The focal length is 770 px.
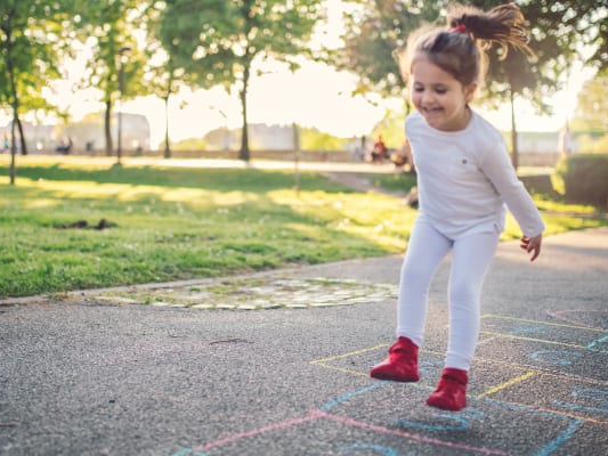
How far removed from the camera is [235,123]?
142ft

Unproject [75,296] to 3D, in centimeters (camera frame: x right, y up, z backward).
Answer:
(-197, -60, -662)

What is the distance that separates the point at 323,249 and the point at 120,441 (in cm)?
762

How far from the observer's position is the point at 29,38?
23.9m

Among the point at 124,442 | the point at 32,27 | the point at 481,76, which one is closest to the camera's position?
the point at 124,442

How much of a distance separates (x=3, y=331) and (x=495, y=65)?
2692 centimetres

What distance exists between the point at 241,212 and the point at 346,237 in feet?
13.2

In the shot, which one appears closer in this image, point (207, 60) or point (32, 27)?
point (32, 27)

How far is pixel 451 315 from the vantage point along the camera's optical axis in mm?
3743

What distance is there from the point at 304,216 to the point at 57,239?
23.5 ft

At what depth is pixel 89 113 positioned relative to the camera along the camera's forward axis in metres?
50.4

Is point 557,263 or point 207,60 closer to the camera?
point 557,263

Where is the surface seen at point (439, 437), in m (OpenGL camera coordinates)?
(0.56, -0.87, -3.24)

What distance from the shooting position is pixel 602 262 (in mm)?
10331

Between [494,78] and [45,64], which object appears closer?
[45,64]

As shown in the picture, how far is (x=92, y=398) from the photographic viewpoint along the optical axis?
3646mm

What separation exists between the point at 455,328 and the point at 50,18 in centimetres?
2420

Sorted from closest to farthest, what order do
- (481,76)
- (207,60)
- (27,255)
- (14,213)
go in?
(481,76), (27,255), (14,213), (207,60)

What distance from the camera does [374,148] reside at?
35.6m

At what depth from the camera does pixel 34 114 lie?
127ft

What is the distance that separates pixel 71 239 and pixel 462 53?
23.9 feet

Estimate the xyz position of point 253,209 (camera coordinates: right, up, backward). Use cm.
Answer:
(-110, 41, -1694)

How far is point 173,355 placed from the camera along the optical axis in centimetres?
455
